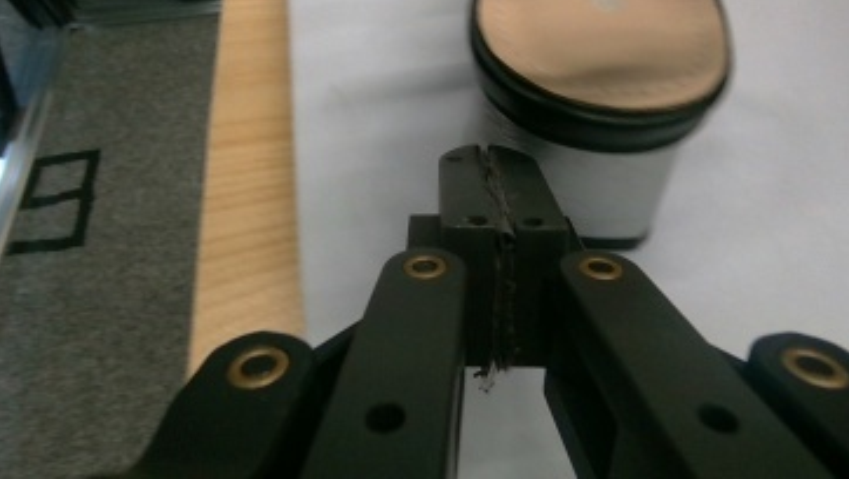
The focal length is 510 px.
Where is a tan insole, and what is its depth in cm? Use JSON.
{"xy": [601, 17], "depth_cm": 10.0}
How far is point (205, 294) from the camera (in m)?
0.140
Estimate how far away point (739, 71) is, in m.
0.165
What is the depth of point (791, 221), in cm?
13.6
